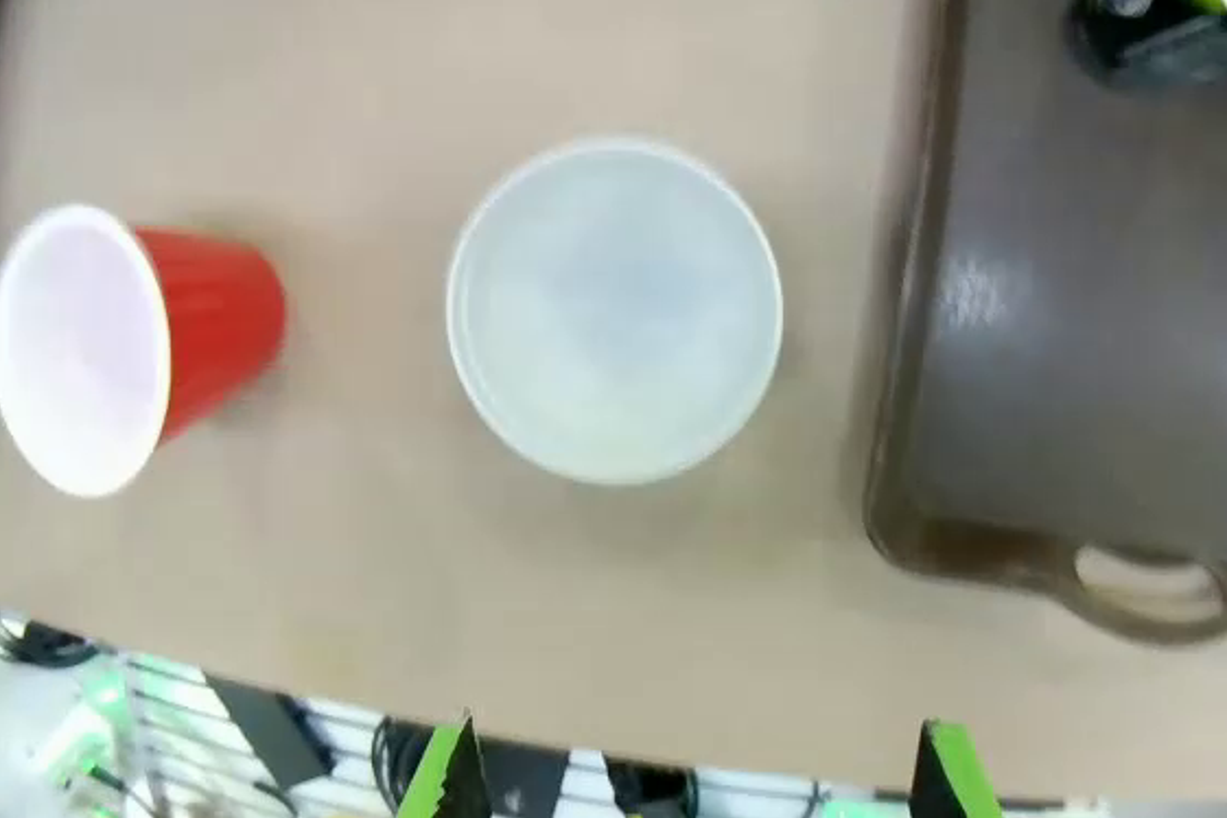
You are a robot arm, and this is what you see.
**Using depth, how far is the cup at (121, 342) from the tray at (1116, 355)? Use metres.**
Just about 0.372 metres.

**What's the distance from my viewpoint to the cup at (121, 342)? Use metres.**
Estimated at 0.211 metres.

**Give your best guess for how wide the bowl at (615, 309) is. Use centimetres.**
roughly 11.4 centimetres

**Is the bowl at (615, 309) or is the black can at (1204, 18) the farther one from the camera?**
The bowl.

